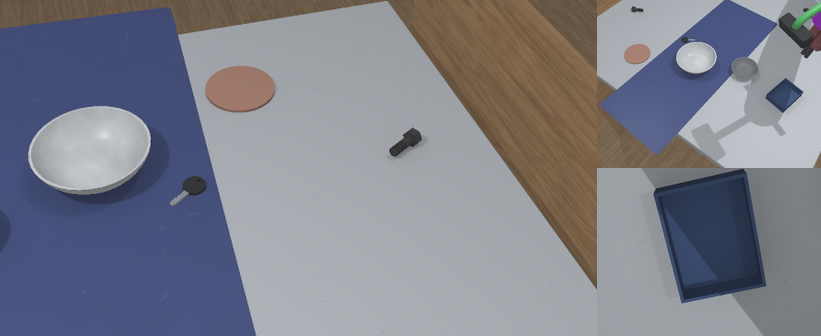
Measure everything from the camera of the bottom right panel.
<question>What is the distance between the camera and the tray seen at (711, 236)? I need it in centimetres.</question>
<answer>33.1</answer>
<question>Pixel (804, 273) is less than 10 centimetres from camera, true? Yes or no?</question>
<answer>no</answer>
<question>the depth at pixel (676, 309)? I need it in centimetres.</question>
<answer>35.4</answer>
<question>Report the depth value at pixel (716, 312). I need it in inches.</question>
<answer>14.0</answer>
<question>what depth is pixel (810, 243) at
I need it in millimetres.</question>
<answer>340</answer>
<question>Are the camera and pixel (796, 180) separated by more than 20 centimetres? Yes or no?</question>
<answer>yes</answer>
